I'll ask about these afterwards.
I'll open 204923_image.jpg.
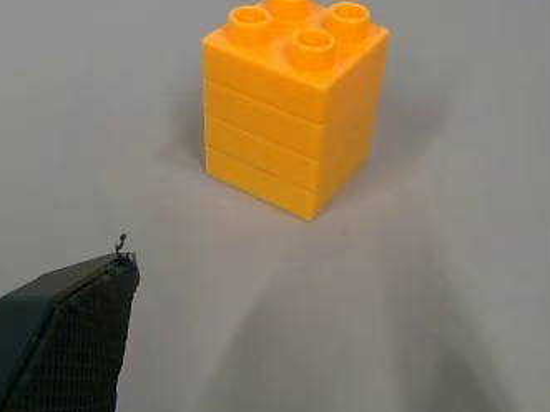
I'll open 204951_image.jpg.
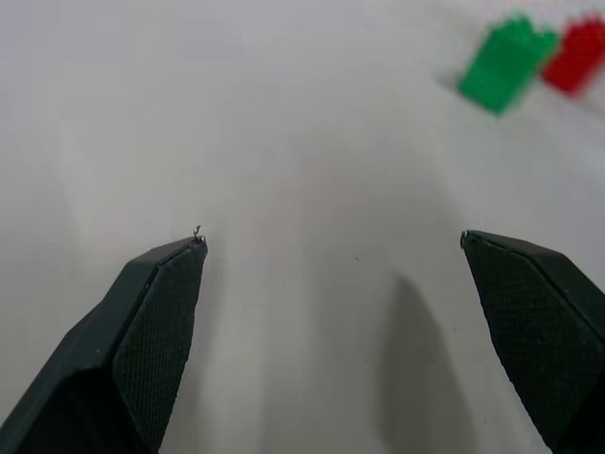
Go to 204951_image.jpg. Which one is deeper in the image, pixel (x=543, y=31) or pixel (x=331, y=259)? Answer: pixel (x=543, y=31)
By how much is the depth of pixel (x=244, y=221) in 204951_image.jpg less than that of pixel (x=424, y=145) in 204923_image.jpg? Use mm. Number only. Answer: 61
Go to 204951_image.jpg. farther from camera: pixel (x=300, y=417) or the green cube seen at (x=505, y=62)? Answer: green cube seen at (x=505, y=62)
